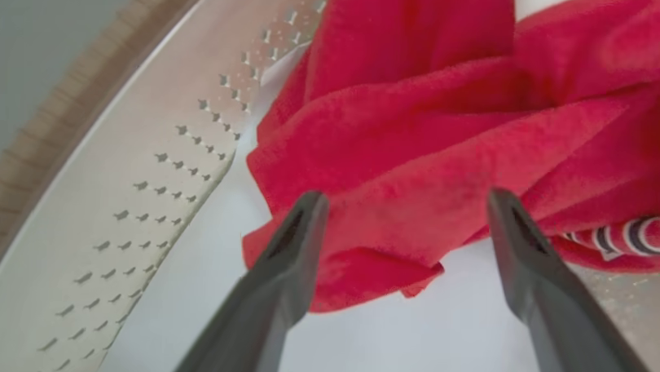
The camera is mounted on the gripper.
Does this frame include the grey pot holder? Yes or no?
no
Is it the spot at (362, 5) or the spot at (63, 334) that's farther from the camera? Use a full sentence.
Between the spot at (362, 5) and the spot at (63, 334), the more distant from the lens is the spot at (63, 334).
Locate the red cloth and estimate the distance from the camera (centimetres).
(495, 104), 12 cm
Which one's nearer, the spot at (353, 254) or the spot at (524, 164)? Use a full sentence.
Comparing the spot at (353, 254) with the spot at (524, 164), the nearer to the camera is the spot at (524, 164).
